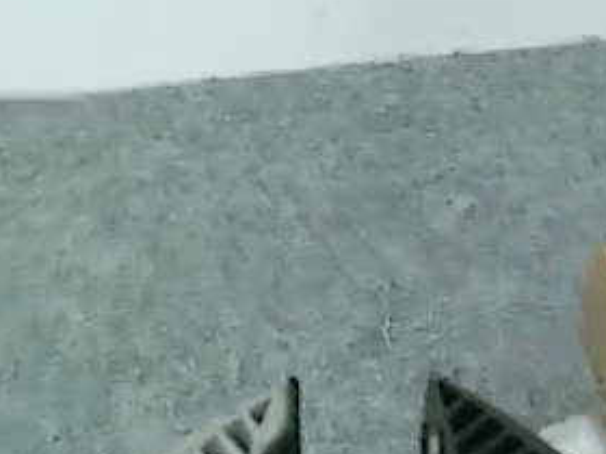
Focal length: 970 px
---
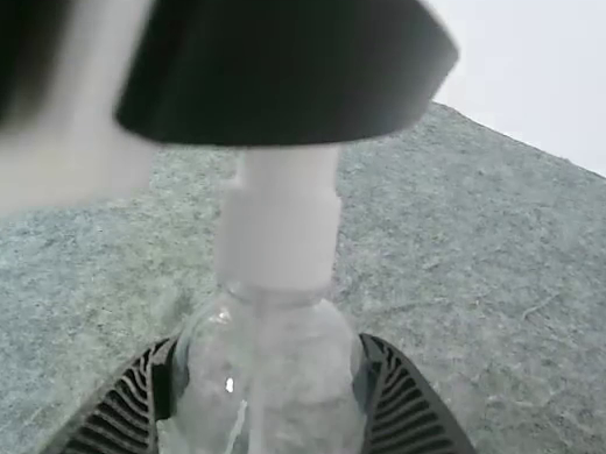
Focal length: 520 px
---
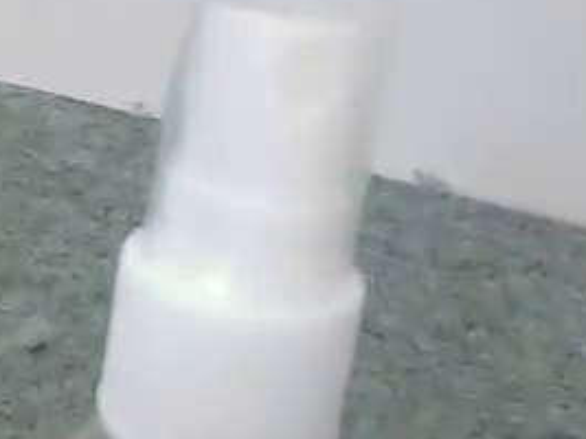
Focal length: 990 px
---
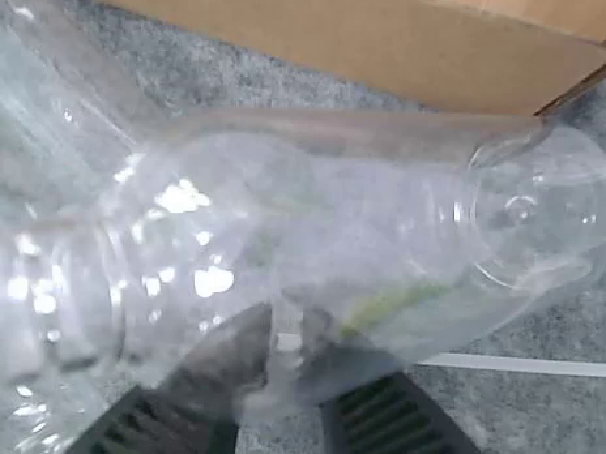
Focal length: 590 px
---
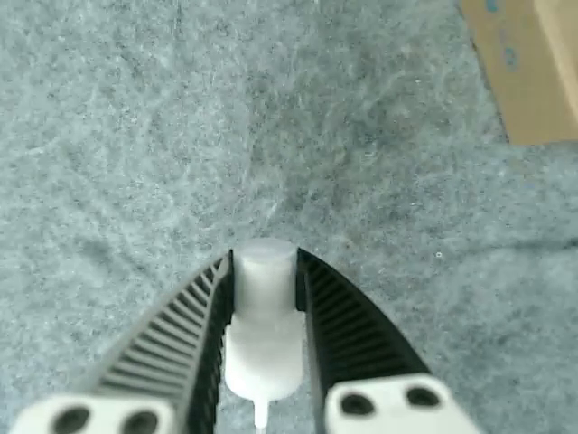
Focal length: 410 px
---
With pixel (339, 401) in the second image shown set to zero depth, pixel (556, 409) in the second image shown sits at 13 cm.
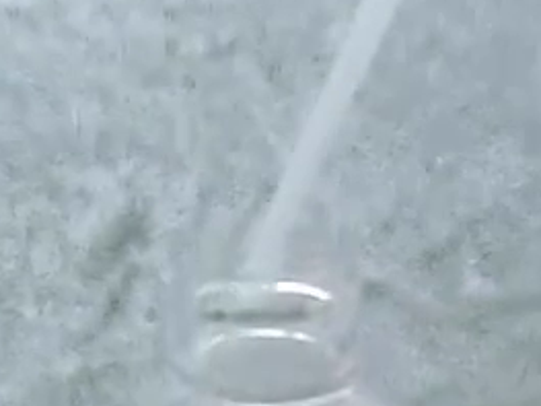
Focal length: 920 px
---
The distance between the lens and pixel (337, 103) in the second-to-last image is 19 cm.
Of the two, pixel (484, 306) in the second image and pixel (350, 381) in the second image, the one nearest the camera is pixel (350, 381) in the second image.
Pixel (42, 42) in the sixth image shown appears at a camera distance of 31 cm.
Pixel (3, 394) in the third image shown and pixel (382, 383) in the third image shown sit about 10 cm from each other.
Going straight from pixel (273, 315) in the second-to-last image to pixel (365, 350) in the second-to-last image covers 4 cm.
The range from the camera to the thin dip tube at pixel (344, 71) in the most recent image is 32 cm.
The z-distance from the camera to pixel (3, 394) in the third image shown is 25 cm.
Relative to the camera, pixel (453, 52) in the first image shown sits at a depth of 46 cm.
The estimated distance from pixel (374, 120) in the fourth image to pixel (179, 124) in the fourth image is 5 cm.
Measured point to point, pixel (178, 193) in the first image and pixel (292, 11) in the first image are 11 cm apart.
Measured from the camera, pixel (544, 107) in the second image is 40 cm away.
